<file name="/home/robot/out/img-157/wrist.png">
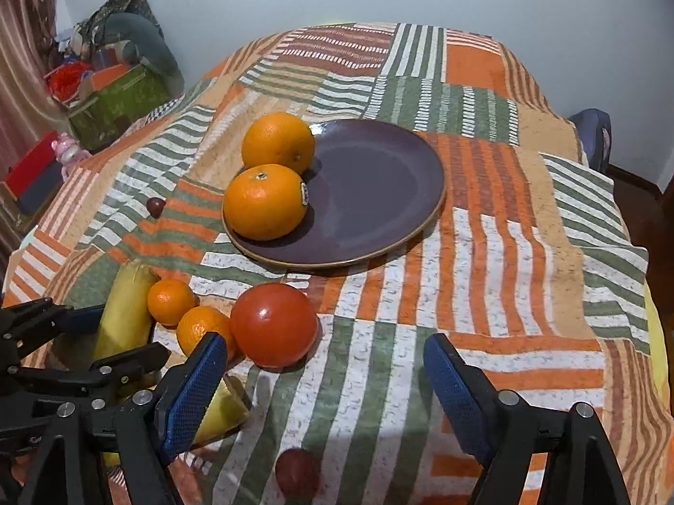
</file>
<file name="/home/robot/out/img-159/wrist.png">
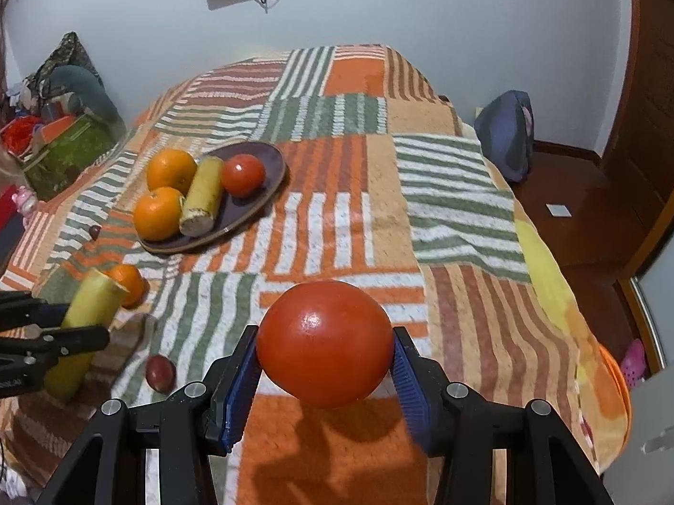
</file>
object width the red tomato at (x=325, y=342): 4.7 centimeters
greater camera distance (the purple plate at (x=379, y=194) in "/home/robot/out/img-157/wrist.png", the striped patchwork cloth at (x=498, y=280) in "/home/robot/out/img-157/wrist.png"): the purple plate
